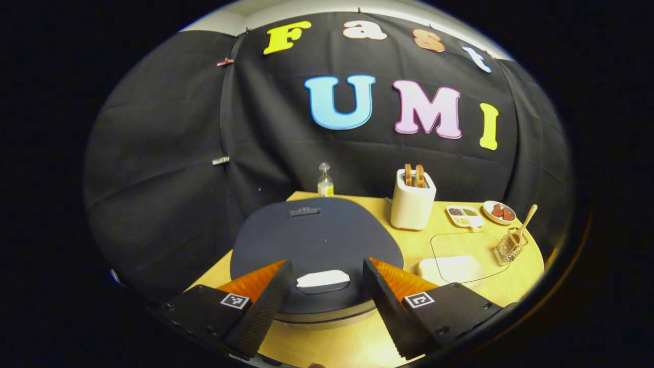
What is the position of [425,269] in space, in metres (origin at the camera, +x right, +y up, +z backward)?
(0.233, -0.226, -0.282)

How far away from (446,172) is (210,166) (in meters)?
1.22

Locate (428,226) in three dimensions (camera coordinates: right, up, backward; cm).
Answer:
(36.1, -16.9, -48.4)

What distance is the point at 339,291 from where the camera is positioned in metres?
0.13

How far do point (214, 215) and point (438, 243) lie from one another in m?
1.02

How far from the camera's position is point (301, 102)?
0.71 metres

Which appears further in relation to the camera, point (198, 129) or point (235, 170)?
point (235, 170)

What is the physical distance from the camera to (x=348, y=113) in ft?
2.24

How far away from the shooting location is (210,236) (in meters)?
0.68

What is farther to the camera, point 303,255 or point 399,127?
point 399,127

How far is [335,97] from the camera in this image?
66.8 centimetres

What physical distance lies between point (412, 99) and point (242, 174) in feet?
3.27

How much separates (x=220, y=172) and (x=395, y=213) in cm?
89.4

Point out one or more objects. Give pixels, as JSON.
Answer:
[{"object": "rice cooker", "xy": [316, 238]}]

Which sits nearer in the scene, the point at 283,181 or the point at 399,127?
the point at 399,127

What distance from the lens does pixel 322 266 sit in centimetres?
16.1

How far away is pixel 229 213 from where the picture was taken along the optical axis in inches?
33.00

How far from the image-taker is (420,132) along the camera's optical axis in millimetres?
642
